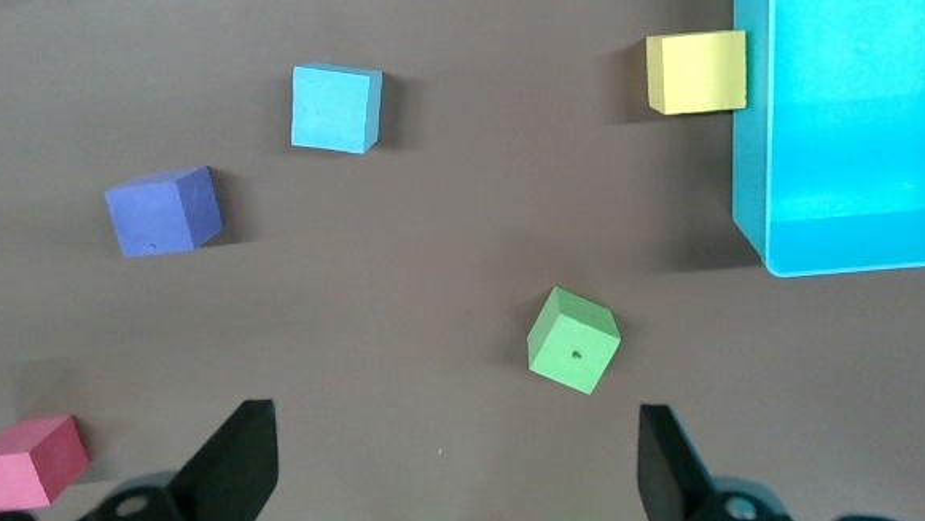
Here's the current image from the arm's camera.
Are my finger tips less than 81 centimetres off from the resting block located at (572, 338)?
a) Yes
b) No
a) Yes
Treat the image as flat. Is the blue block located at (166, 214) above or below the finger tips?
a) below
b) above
b) above
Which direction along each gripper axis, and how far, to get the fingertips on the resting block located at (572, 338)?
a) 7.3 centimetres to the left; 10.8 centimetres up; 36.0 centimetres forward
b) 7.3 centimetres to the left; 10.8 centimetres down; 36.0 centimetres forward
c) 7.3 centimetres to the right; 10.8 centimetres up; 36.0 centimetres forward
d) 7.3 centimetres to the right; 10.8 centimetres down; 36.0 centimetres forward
d) 7.3 centimetres to the right; 10.8 centimetres down; 36.0 centimetres forward
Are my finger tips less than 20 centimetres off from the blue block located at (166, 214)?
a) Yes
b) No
b) No
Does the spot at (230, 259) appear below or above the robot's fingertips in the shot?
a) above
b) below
a) above
